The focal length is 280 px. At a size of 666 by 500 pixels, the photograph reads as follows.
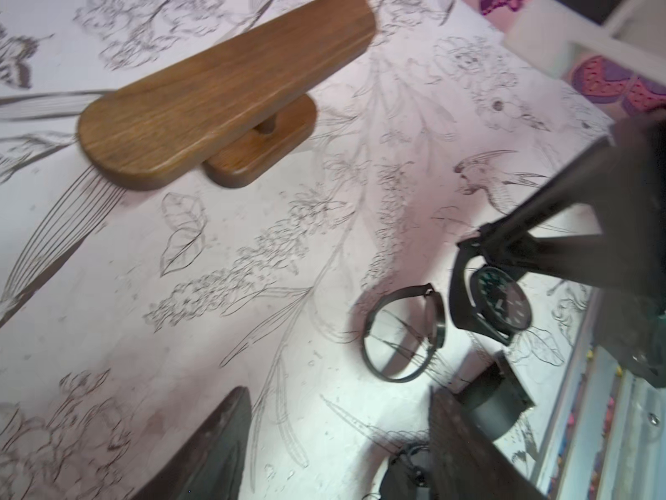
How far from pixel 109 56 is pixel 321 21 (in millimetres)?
212

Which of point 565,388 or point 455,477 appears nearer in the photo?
point 455,477

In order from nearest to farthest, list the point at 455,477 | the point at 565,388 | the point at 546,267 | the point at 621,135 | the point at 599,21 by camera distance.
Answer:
the point at 455,477
the point at 599,21
the point at 621,135
the point at 546,267
the point at 565,388

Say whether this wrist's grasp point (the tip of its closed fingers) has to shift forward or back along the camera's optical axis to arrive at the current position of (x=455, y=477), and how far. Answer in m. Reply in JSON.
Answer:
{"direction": "back", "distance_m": 0.018}

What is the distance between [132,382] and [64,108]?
0.745 ft

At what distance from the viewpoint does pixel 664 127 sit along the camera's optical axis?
11.5 centimetres

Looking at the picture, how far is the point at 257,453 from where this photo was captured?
0.602 ft

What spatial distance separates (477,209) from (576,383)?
172 millimetres

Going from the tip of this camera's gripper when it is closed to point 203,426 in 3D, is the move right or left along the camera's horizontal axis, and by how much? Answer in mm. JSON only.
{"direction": "left", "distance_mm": 37}

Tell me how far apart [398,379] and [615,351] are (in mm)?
226

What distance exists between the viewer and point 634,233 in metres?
0.12

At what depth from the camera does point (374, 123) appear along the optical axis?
314mm

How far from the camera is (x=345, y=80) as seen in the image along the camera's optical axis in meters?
0.33

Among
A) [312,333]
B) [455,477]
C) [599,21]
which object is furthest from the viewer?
[312,333]

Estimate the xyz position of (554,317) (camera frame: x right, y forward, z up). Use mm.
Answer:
(216, 267, -62)

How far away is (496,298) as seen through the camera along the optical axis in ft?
0.55

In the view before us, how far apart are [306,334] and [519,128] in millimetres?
378

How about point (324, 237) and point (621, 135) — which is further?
point (324, 237)

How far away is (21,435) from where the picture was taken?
6.50 inches

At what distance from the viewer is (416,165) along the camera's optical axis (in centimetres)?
30.5

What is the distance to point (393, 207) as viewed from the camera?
0.909 feet

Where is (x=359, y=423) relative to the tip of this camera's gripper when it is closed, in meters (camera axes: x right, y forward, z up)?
(0.016, 0.105, -0.067)

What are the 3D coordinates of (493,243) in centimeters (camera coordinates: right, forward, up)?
(10.1, 17.4, 0.4)

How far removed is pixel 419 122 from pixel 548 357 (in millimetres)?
264

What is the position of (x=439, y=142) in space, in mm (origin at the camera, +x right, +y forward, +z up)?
(126, 326, 119)

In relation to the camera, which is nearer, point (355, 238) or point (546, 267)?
point (546, 267)

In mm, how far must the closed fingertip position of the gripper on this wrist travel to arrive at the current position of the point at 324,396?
118
